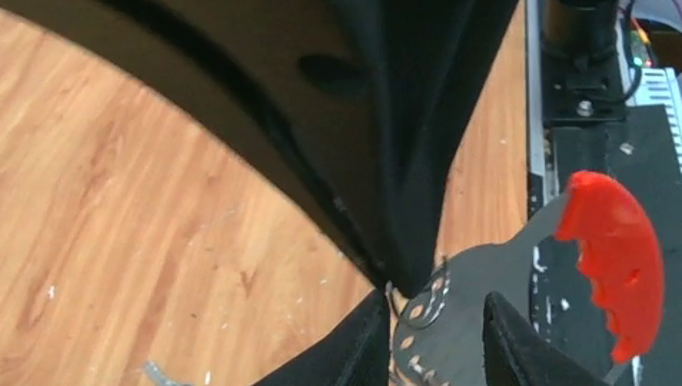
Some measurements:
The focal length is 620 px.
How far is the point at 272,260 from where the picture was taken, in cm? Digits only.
47.1
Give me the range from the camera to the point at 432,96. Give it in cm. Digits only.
10.3
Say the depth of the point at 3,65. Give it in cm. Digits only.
69.1
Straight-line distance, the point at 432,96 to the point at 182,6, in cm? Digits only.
4.9
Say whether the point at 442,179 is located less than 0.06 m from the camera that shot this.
no
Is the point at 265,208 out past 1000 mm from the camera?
no
